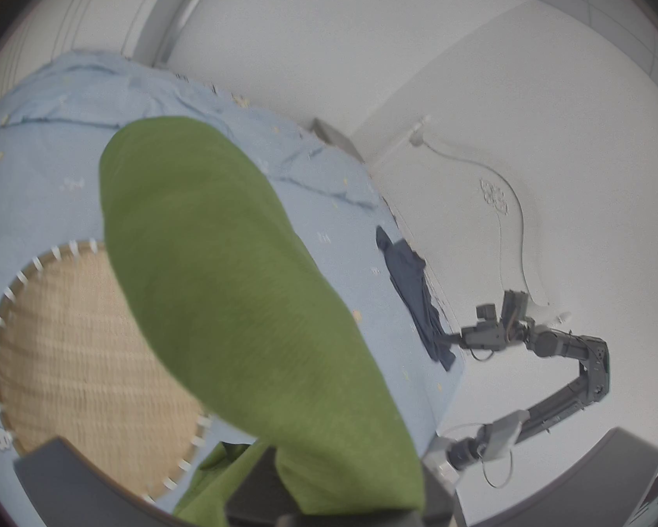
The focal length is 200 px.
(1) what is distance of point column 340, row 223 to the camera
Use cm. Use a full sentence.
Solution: Point column 340, row 223 is at a depth of 72.0 centimetres.
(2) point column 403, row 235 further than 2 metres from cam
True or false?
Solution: False.
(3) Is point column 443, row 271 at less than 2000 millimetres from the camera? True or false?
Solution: True.
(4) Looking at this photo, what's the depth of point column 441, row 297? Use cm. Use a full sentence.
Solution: The range from the camera to point column 441, row 297 is 101.3 centimetres.
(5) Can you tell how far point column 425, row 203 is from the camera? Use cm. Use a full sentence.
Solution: The estimated depth of point column 425, row 203 from the camera is 112.5 centimetres.
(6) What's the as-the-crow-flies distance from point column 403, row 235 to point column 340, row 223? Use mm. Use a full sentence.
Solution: distance from point column 403, row 235 to point column 340, row 223 is roughly 613 millimetres
